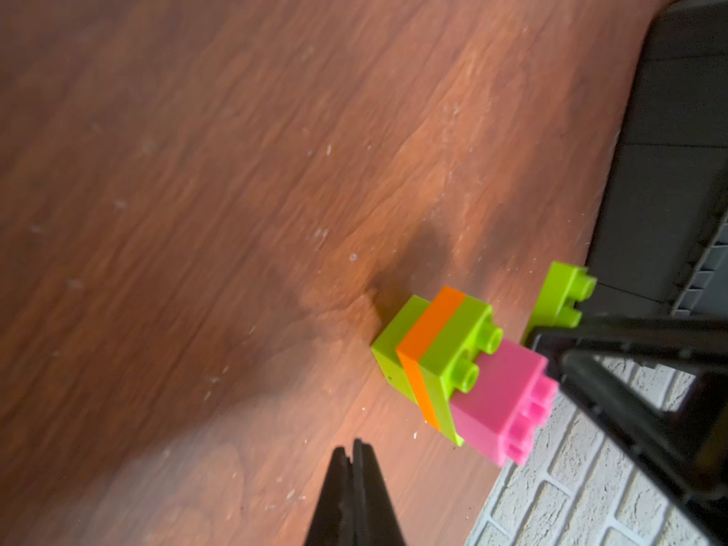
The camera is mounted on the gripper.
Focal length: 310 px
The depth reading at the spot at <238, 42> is 0.066 m.
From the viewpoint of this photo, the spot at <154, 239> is 0.065 m away.
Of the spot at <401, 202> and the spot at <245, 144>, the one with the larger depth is the spot at <401, 202>.
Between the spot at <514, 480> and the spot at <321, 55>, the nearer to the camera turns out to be the spot at <321, 55>.
